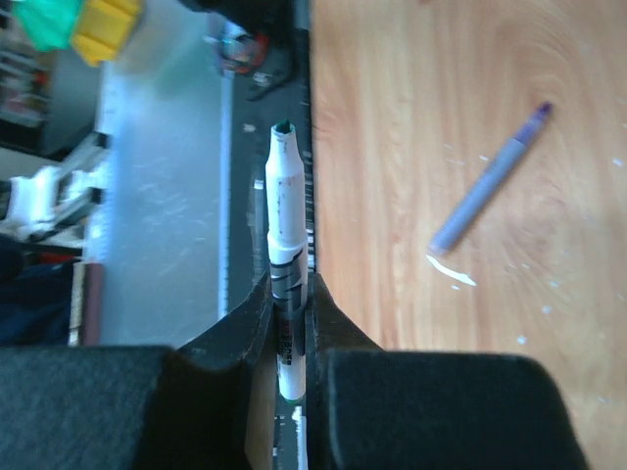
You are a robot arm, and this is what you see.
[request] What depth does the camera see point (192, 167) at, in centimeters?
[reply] 48.0
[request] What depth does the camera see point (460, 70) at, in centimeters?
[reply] 25.6
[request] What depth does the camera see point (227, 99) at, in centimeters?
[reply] 44.7
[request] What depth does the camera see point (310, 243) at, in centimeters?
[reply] 32.6
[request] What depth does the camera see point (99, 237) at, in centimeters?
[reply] 67.1
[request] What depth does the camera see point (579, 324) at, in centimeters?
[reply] 19.0
